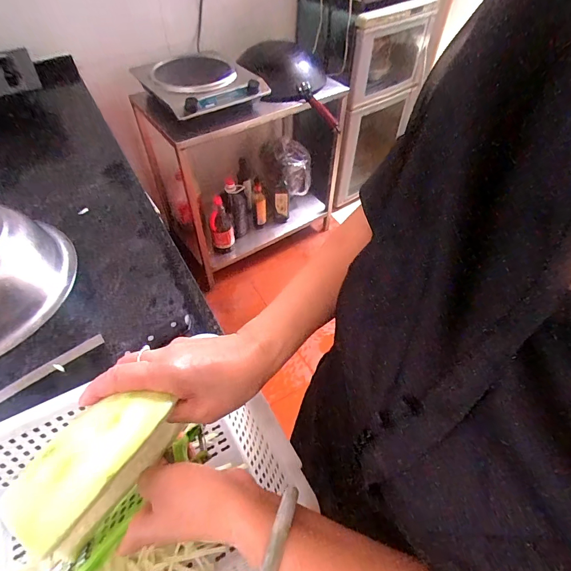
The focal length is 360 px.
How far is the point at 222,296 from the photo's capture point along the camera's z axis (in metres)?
1.819

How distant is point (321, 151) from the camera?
1.781m

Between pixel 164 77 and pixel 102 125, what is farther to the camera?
pixel 164 77

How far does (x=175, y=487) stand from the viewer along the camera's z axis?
26.3 centimetres

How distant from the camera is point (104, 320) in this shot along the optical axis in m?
0.591

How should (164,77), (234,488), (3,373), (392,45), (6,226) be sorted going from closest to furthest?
(234,488), (3,373), (6,226), (164,77), (392,45)

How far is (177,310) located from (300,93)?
1059 mm

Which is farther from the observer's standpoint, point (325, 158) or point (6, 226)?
point (325, 158)

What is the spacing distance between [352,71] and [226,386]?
5.342 feet

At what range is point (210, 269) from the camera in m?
1.657

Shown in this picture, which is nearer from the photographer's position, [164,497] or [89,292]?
[164,497]

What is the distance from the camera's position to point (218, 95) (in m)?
1.192

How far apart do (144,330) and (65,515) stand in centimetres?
36.9

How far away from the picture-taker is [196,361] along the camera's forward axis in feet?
0.937

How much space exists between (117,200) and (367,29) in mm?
1289

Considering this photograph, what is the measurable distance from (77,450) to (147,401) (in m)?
0.052

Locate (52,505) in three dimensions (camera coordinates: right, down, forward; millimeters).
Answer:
(-146, 138, 228)

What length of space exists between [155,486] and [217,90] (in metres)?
1.229

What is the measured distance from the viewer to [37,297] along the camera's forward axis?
0.615m

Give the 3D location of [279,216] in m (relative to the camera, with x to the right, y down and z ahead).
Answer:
(-0.029, -0.339, 1.783)

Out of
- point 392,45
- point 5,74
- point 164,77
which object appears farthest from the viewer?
point 392,45

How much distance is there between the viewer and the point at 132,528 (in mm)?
277

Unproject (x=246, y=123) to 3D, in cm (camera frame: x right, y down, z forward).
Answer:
(-13.4, -56.2, 126.5)
